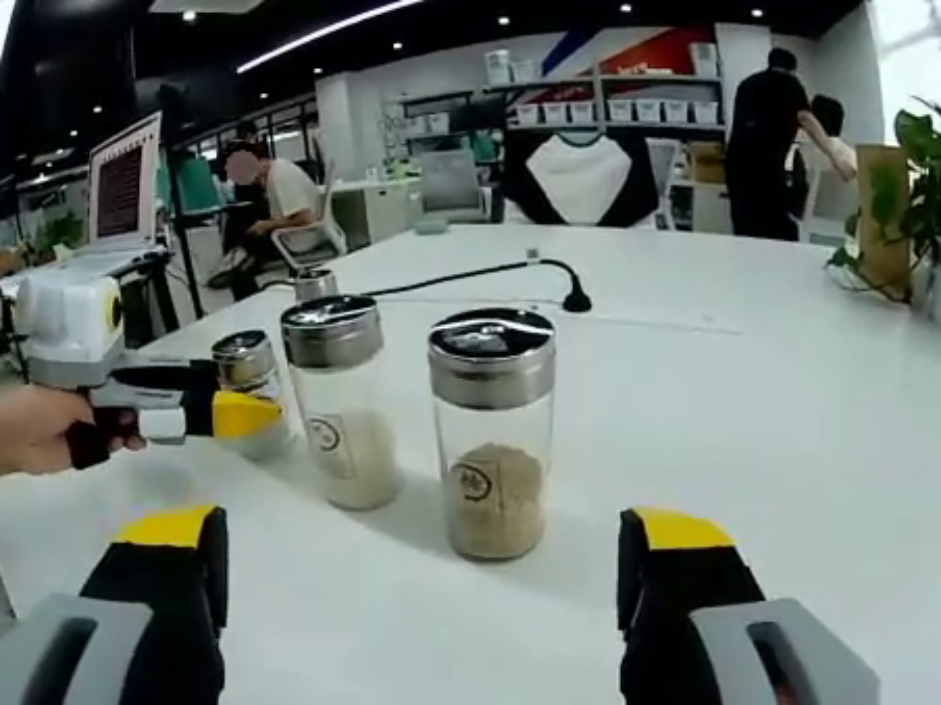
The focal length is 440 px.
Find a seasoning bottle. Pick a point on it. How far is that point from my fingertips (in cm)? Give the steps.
Where the fingertips would meet: at (458, 496), depth ≈ 12.8 cm
Seasoning bottle: at (494, 354), depth ≈ 16.0 cm
Forward = object depth − fingertip depth = 16.0 − 12.8 = 3.2 cm
Right of the fingertips ≈ 1.5 cm
Down from the fingertips ≈ -4.2 cm
Total distance = √(forward² + right² + down²) = √(3.2² + 1.5² + (-4.2)²) = 5.5 cm
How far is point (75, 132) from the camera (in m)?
3.822
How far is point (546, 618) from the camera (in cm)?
16.1
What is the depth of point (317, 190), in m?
2.295
